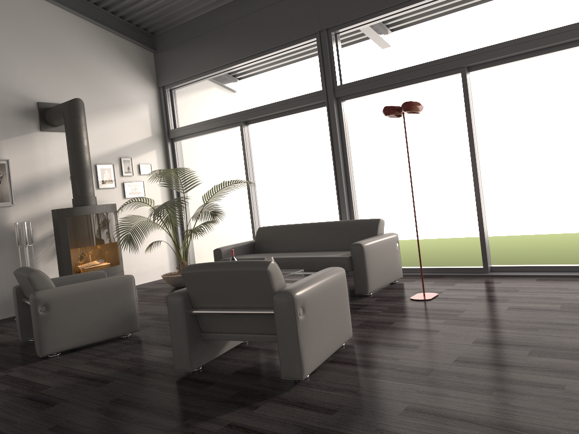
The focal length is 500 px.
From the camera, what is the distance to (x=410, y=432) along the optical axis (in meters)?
2.16

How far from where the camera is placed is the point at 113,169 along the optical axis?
24.2 ft

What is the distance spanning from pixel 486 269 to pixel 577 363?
105 inches

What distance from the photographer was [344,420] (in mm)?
2347

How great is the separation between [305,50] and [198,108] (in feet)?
6.94

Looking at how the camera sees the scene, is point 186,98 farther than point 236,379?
Yes

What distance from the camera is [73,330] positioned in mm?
4106

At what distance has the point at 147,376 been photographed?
330 centimetres

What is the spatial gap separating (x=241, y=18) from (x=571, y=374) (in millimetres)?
5971

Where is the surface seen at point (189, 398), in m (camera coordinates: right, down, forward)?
(-0.56, 1.14, 2.83)

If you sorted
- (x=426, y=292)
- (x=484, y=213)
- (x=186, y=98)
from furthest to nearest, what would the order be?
(x=186, y=98) → (x=484, y=213) → (x=426, y=292)

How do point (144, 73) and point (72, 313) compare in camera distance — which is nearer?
point (72, 313)

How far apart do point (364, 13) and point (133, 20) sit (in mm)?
3838

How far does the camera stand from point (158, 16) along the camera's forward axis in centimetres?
759

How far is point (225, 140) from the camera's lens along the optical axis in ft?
30.6

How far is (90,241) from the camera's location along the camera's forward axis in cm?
622

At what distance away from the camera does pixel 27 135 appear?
644 cm

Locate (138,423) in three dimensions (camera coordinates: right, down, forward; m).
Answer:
(-0.78, 1.16, 2.58)

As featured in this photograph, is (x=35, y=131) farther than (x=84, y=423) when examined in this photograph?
Yes

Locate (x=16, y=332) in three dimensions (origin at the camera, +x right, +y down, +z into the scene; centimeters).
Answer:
(-280, 139, 515)

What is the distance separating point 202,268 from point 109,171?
4.76m

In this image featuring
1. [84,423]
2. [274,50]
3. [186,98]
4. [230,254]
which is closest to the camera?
[84,423]

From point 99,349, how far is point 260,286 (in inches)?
76.5
